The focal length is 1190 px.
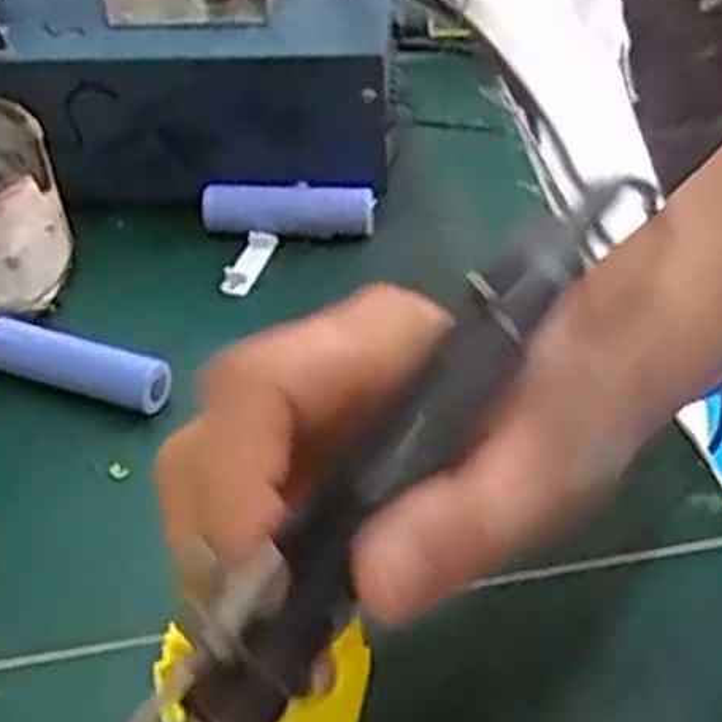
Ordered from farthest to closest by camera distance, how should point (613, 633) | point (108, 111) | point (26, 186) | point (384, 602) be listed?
1. point (108, 111)
2. point (26, 186)
3. point (613, 633)
4. point (384, 602)

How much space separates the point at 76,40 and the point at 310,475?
27.8cm

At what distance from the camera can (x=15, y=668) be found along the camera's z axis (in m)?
0.326

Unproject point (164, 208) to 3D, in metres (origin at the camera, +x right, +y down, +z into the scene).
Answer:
(-0.079, -0.062, 0.480)

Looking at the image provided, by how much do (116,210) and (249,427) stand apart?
10.51 inches

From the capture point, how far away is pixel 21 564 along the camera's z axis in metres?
0.358

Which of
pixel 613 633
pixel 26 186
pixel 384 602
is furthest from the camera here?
pixel 26 186

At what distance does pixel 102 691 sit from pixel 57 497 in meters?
0.076

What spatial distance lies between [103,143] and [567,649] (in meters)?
0.258

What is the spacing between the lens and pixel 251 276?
0.447 meters

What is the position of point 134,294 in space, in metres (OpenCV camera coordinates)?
(-0.085, -0.025, 0.443)

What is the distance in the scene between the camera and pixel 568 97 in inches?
37.34

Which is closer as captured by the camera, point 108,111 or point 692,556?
point 692,556

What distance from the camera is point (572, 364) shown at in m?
0.291

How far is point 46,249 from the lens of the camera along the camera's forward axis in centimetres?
42.9

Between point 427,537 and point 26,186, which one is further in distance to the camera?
point 26,186

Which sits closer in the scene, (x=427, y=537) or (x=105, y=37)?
(x=427, y=537)

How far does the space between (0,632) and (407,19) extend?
309mm

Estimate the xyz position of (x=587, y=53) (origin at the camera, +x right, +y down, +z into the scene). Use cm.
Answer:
(17.6, -23.9, 92.1)

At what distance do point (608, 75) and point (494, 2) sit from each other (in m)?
0.111

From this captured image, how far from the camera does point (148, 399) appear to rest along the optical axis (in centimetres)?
39.3

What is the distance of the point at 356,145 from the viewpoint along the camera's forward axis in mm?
455

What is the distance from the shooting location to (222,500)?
23.2 centimetres
